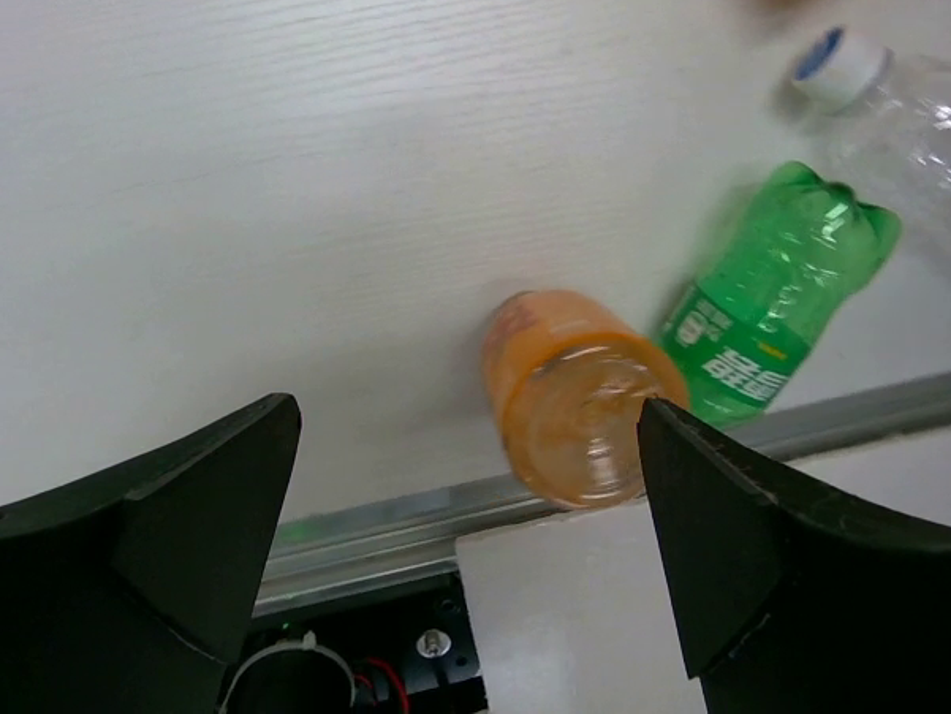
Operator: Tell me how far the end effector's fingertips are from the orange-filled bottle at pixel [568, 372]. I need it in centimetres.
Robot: Around 5.3 centimetres
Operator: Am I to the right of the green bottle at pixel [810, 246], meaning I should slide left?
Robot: No
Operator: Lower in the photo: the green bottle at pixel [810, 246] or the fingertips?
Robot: The fingertips
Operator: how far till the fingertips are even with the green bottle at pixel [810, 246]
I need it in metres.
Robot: Around 0.109 metres
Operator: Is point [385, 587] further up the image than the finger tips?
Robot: No
